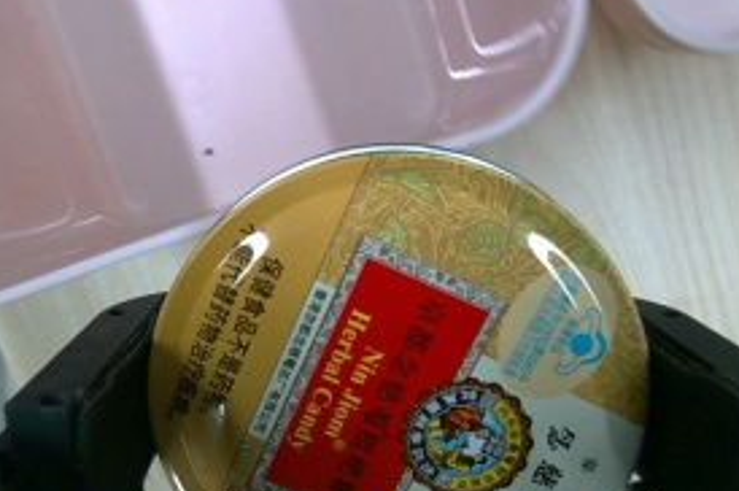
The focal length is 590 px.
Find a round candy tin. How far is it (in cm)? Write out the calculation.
Pixel: (397, 373)
Edges: (152, 380), (645, 380)
Size in the image = 645 - 152 = 493 px
Actual size ≈ 6.1 cm
Depth = focal length * actual size / size in the image = 590 * 6.1 / 493 = 7.3 cm
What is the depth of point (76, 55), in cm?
23.6
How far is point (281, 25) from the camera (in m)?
0.232
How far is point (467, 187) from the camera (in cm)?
6.6
